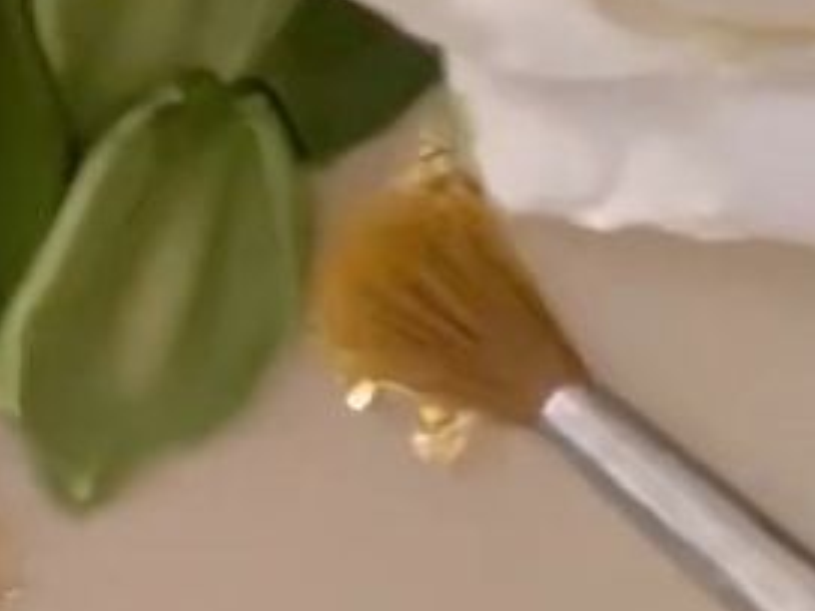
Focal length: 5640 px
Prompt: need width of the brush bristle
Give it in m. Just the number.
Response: 0.011

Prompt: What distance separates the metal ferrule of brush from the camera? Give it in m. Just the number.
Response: 0.296

